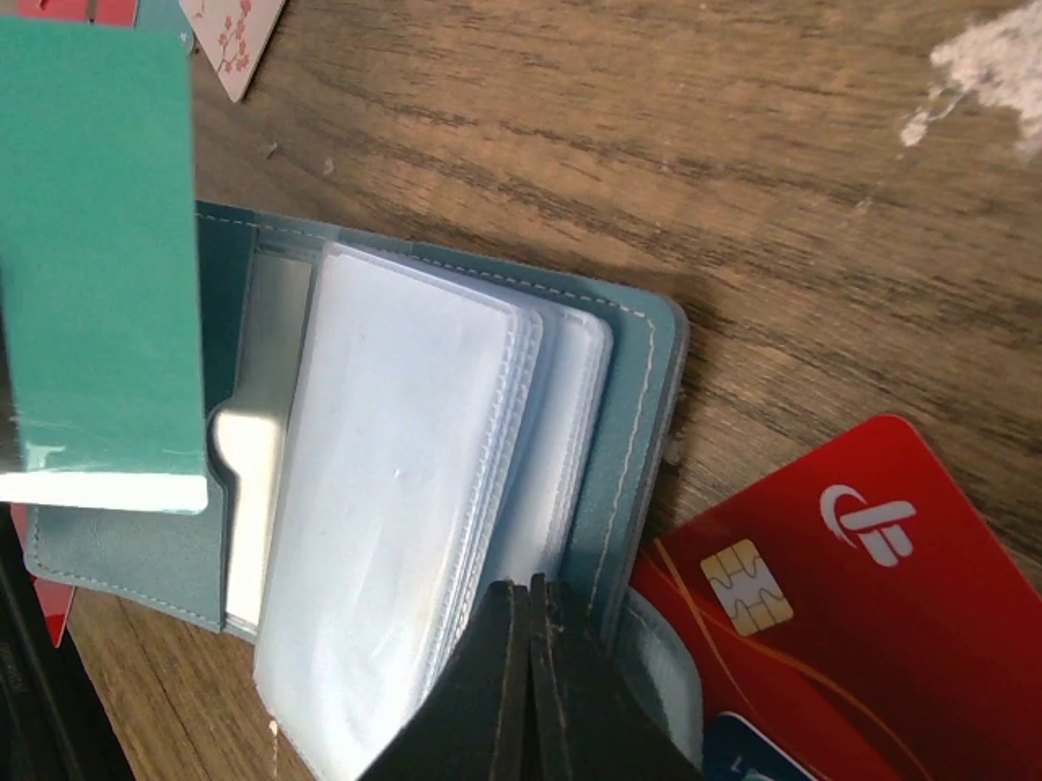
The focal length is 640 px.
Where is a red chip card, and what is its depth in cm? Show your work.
Location: (849, 609)
Opposite edges: (745, 715), (1013, 566)
Size in pixels = √((1013 - 745)² + (715 - 566)²) = 307 px
Actual size ≈ 3.7 cm
Depth = focal length · actual size / size in pixels = 640 · 3.7 / 307 = 7.7 cm
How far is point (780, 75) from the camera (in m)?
0.080
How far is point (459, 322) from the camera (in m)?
0.092
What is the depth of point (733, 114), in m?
0.084
